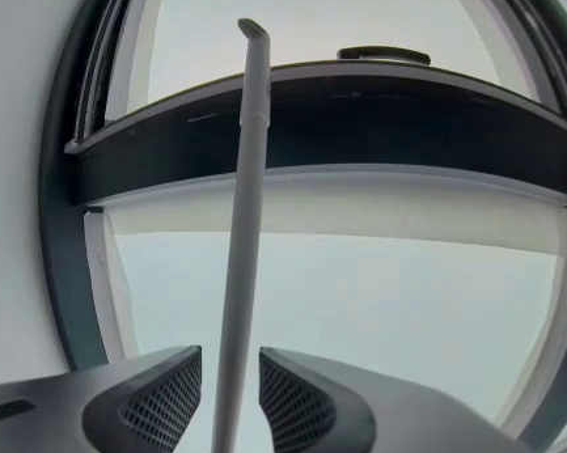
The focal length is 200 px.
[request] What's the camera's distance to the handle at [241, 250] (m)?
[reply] 0.106
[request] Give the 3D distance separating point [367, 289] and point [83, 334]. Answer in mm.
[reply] 431
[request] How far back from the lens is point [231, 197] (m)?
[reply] 0.229
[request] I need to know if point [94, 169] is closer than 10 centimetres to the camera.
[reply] No.
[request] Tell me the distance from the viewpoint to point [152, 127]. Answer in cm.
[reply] 18.5
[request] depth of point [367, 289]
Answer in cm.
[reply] 21.8
